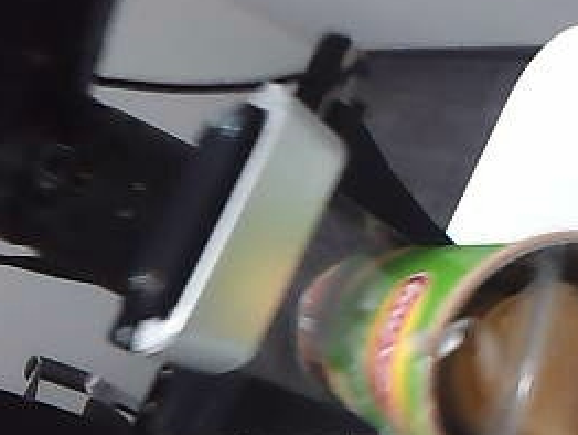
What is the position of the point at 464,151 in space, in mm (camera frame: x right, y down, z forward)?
(411, -155, 2331)

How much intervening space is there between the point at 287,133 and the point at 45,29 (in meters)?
0.10

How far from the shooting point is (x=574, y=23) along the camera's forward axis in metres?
1.83

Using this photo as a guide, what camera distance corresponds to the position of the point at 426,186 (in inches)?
95.75

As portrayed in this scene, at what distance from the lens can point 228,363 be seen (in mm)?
260

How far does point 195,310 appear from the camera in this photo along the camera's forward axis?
0.25m

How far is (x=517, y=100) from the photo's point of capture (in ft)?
2.12

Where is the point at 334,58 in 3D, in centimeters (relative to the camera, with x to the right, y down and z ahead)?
(1.5, -5.4, 33.8)

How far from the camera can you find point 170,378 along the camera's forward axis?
32.4 centimetres

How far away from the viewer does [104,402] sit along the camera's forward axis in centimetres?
254.3

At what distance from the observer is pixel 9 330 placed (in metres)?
2.87

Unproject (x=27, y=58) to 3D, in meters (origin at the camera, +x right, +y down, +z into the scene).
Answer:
(-0.079, -0.048, 0.311)

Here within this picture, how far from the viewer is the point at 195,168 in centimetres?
26.6
